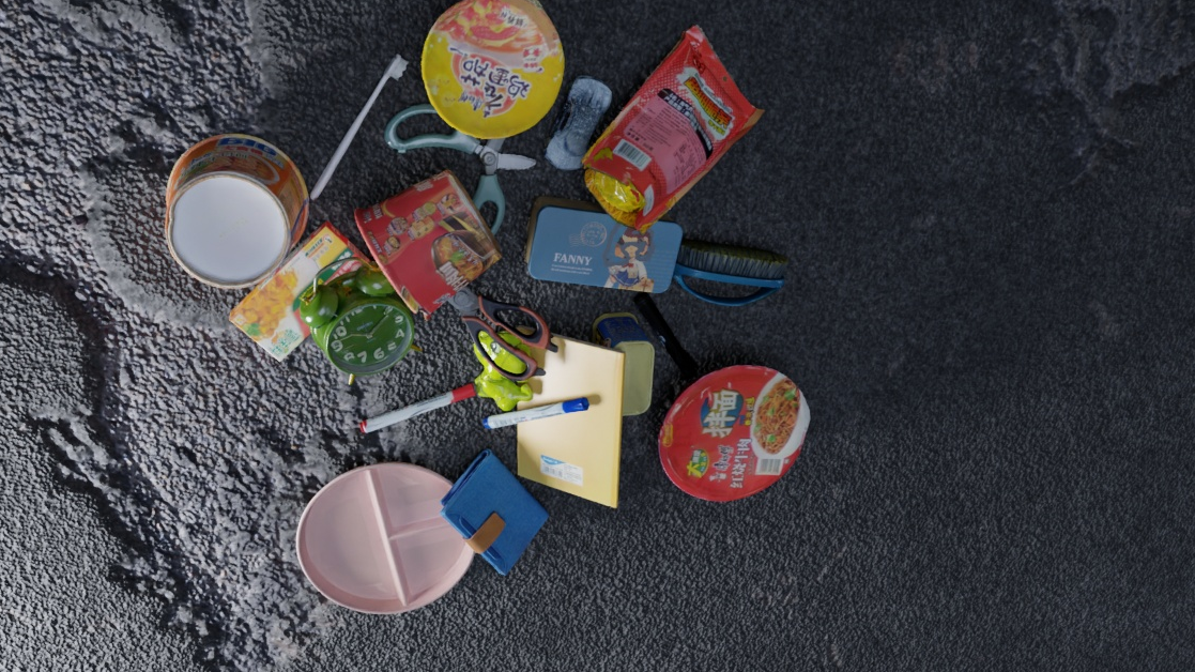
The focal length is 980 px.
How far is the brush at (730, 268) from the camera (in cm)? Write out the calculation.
Edge pixels: (675, 267), (784, 282)
Real size parallel to the image plane: about 13.0 cm
Size in pixels = sqrt((784 - 675)^2 + (282 - 267)^2) = 110 px
Distance = focal length * real size / size in pixels = 980 * 13.0 / 110 = 115.8 cm
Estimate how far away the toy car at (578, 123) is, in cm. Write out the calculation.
Edge pixels: (597, 80), (559, 169)
Real size parallel to the image plane: about 10.6 cm
Size in pixels = sqrt((597 - 559)^2 + (169 - 80)^2) = 97 px
Distance = focal length * real size / size in pixels = 980 * 10.6 / 97 = 107.1 cm
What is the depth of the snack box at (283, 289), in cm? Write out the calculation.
Edge pixels: (349, 241), (252, 340)
Real size parallel to the image plane: about 15.6 cm
Size in pixels = sqrt((349 - 252)^2 + (340 - 241)^2) = 139 px
Distance = focal length * real size / size in pixels = 980 * 15.6 / 139 = 110.0 cm
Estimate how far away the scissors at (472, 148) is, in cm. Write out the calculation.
Edge pixels: (384, 129), (505, 204)
Real size parallel to the image plane: about 15.6 cm
Size in pixels = sqrt((505 - 384)^2 + (204 - 129)^2) = 142 px
Distance = focal length * real size / size in pixels = 980 * 15.6 / 142 = 107.7 cm
